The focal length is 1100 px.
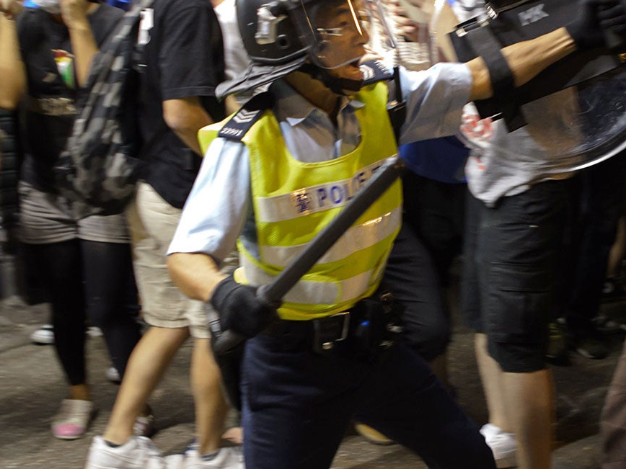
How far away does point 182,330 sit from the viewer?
4.20 metres

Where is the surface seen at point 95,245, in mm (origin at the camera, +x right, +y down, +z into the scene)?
(-848, 43, 4382)

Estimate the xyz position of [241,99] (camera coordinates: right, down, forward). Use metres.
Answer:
(-0.21, -0.39, 3.21)

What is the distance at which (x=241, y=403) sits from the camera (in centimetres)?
275

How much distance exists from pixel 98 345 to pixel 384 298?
10.5 feet

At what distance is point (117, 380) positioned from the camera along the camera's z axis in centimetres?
507

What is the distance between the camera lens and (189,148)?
395 centimetres

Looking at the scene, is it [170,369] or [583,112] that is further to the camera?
[170,369]

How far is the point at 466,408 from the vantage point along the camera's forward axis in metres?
4.76

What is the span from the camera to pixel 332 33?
2.49m

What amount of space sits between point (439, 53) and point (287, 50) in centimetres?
73

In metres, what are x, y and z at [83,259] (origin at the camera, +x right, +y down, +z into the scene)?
(-0.92, 0.10, 4.49)

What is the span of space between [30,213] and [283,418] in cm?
223

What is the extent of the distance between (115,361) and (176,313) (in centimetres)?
63

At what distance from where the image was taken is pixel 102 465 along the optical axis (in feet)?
13.6

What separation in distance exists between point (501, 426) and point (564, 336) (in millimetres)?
1429

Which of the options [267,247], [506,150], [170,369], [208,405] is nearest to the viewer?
[267,247]

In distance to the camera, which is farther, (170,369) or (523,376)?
(170,369)

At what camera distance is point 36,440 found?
182 inches

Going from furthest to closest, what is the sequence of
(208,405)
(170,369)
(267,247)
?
(170,369)
(208,405)
(267,247)

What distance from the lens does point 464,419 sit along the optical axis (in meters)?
2.91

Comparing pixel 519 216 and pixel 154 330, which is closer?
pixel 519 216

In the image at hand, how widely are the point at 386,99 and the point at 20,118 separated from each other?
232cm
